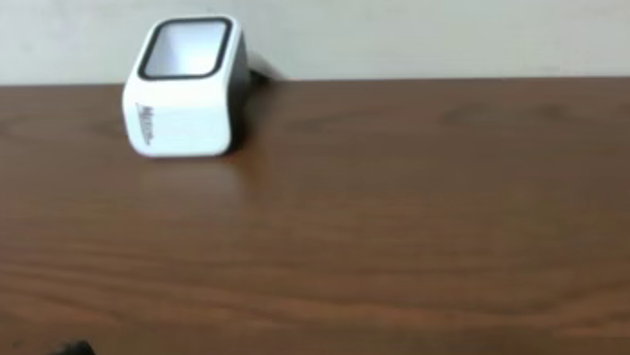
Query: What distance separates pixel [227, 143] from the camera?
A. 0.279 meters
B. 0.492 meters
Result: B
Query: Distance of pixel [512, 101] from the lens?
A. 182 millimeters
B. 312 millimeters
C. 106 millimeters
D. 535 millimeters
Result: D
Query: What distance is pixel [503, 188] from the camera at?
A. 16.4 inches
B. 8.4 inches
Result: A
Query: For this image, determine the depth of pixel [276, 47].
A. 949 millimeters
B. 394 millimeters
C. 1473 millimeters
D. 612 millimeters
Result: D
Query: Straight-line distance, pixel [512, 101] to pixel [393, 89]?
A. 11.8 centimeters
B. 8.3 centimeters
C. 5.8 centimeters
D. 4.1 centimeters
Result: A
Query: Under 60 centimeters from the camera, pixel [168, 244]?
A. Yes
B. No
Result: A
